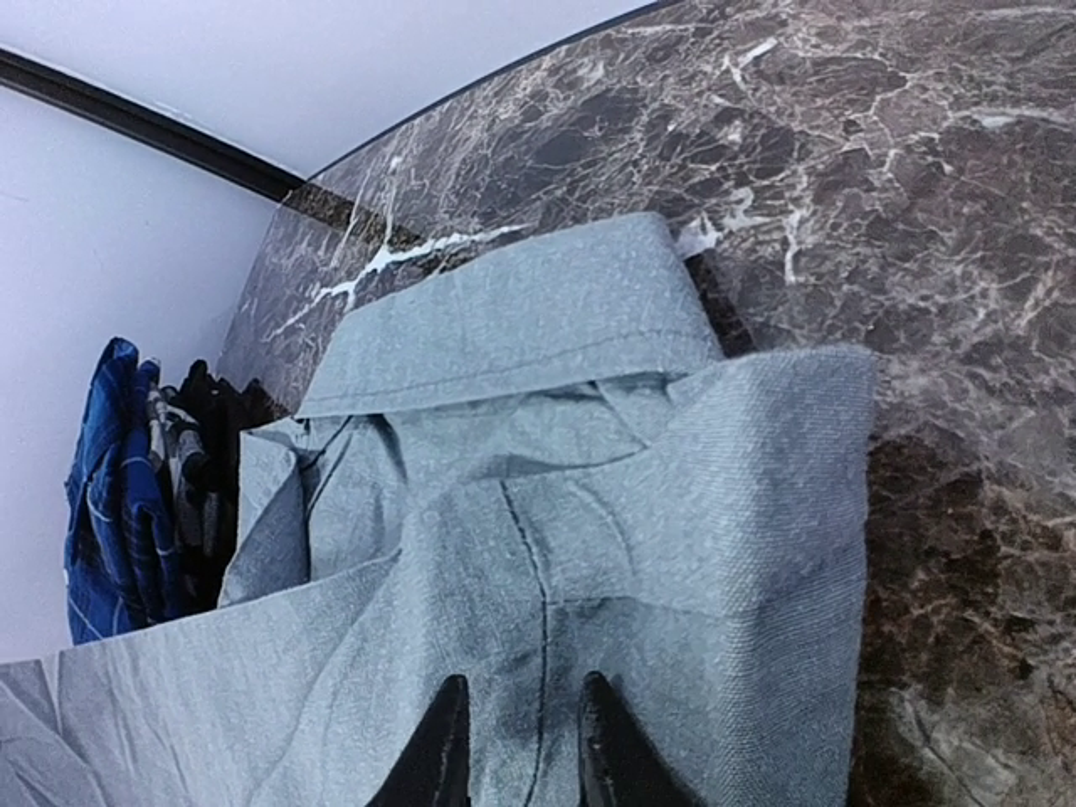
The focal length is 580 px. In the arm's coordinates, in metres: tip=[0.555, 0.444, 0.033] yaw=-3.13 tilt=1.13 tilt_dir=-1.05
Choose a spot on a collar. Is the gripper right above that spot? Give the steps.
Collar: pixel (505, 320)
Where the gripper would land: (525, 696)
Gap right in the image ≈ -0.002 m
Gap up in the image ≈ 0.079 m
Image right, in the arm's axes = (cos(yaw), sin(yaw)) = (cos(-3.13), sin(-3.13)) = (-1.000, -0.012)
Image up, in the arm's axes = (-sin(yaw), cos(yaw)) = (0.012, -1.000)
Move = gap right × image right + gap up × image up = -0.002 × (-1.000, -0.012) + 0.079 × (0.012, -1.000) = (0.003, -0.079) m
Goal = tip + move = (0.555, 0.444) + (0.003, -0.079) = (0.558, 0.365) m
Distance to move = √(0.003² + (-0.079)²) = 0.079 m
Lined up (within 0.02 m)? 0.079 ≥ 0.02, so no
